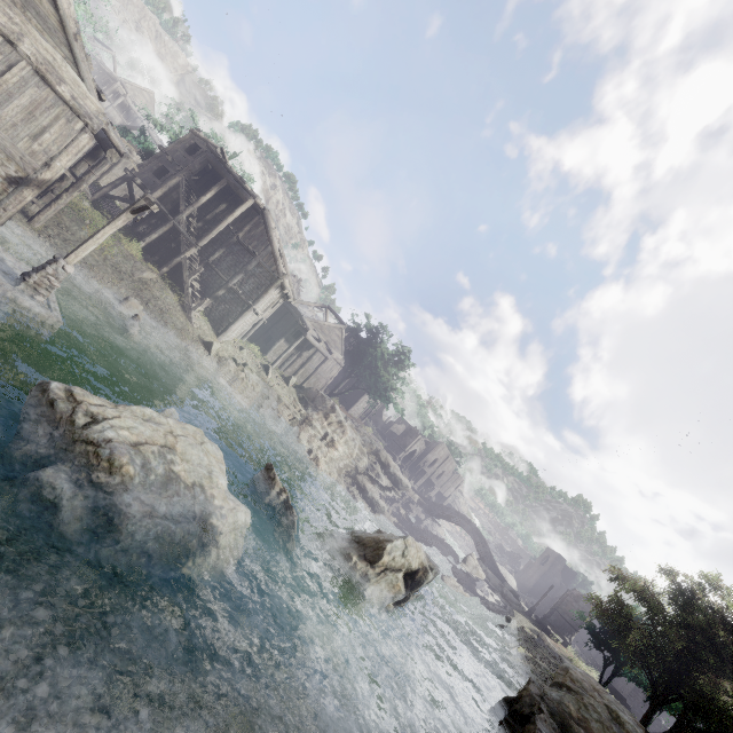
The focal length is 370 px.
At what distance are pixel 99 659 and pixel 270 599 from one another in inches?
234

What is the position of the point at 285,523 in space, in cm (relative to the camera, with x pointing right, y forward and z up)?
(-308, 1400, -602)

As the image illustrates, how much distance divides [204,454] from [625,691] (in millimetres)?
64531

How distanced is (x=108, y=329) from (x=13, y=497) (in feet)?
37.5

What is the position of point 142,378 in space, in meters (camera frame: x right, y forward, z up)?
(-9.67, 15.83, -0.52)

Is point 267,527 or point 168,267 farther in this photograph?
point 168,267

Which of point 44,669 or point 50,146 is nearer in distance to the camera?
point 44,669

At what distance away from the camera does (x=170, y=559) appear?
8.82 m

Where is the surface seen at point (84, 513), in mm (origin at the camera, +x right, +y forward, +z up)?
(-5835, 7574, -3042)

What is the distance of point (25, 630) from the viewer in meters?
5.46

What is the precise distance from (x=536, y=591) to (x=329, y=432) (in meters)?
70.2

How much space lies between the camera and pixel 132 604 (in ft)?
23.9

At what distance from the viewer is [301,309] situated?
73438 millimetres

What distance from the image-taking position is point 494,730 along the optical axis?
14172 mm

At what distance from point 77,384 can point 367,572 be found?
1241cm

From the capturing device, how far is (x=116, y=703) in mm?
5582

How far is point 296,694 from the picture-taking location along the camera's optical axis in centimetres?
861

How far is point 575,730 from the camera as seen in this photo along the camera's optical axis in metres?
14.0

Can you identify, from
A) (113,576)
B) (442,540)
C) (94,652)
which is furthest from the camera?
(442,540)

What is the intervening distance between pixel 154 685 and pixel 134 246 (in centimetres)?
2429

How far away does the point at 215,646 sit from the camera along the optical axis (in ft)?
26.3

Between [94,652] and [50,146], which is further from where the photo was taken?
[50,146]

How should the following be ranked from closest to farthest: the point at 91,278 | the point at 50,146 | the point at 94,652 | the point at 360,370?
the point at 94,652 < the point at 50,146 < the point at 91,278 < the point at 360,370
